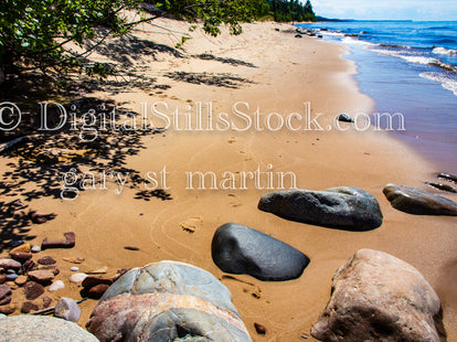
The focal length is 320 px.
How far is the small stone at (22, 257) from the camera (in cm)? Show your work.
Opposite edges: (9, 255), (32, 256)
True size ≈ 23.5 cm
Size in the image = √((32 − 9)² + (256 − 255)²) = 23 px
Depth = focal length × true size / size in the image = 320 × 23.5 / 23 = 327.0 cm
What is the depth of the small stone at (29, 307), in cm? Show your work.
Opposite edges: (20, 311), (38, 305)
True size ≈ 16.5 cm
Size in the image = √((38 − 20)² + (311 − 305)²) = 19 px
Depth = focal length × true size / size in the image = 320 × 16.5 / 19 = 277.9 cm
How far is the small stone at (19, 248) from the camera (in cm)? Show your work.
Opposite edges: (9, 252), (30, 249)
True size ≈ 23.7 cm
Size in the image = √((30 − 9)² + (252 − 249)²) = 21 px
Depth = focal length × true size / size in the image = 320 × 23.7 / 21 = 361.1 cm
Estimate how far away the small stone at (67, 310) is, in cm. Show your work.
Opposite edges: (54, 306), (80, 314)
True size ≈ 22.8 cm
Size in the image = √((80 − 54)² + (314 − 306)²) = 27 px
Depth = focal length × true size / size in the image = 320 × 22.8 / 27 = 270.2 cm
